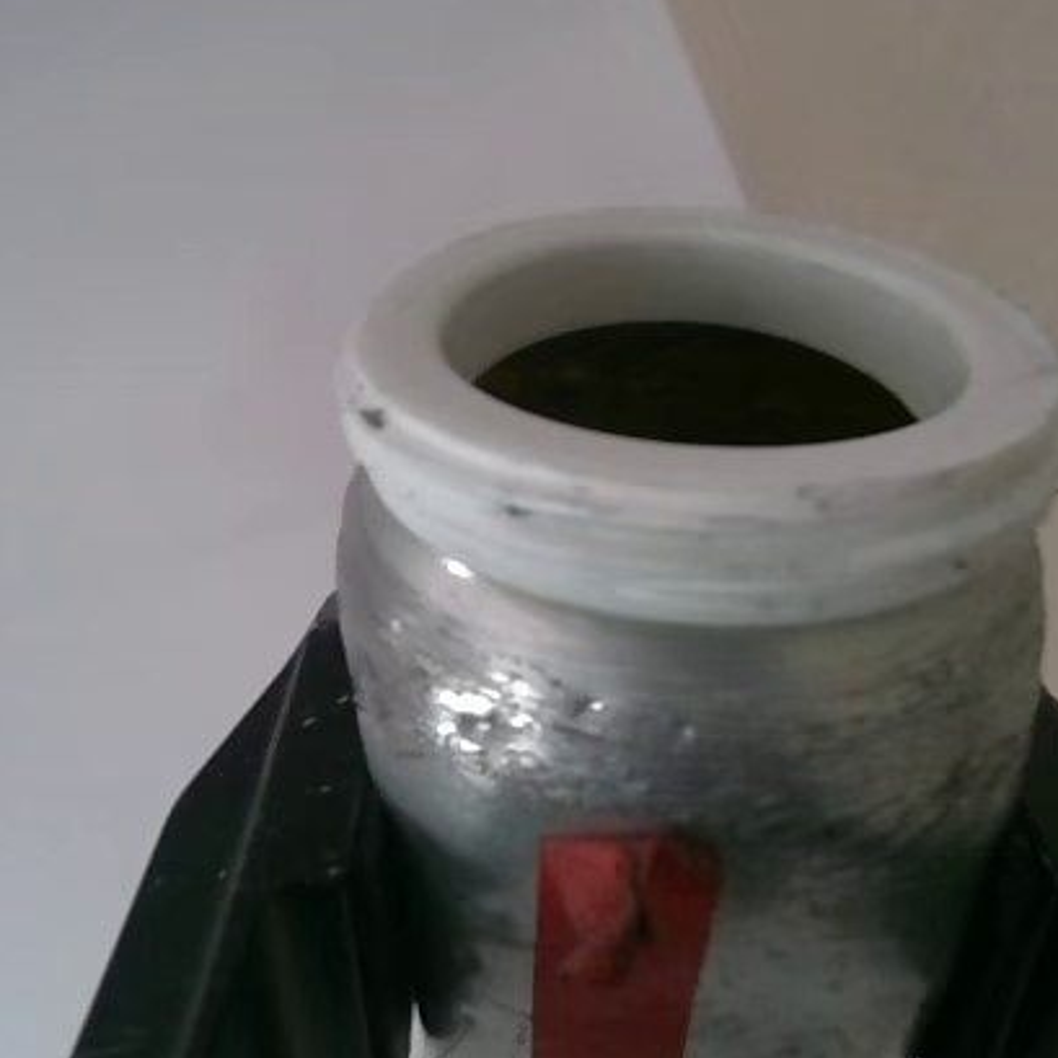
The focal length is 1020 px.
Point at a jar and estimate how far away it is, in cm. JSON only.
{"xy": [754, 658], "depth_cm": 5.3}
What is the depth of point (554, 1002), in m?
0.063
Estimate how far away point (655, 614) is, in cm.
5.2
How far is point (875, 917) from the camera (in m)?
0.060
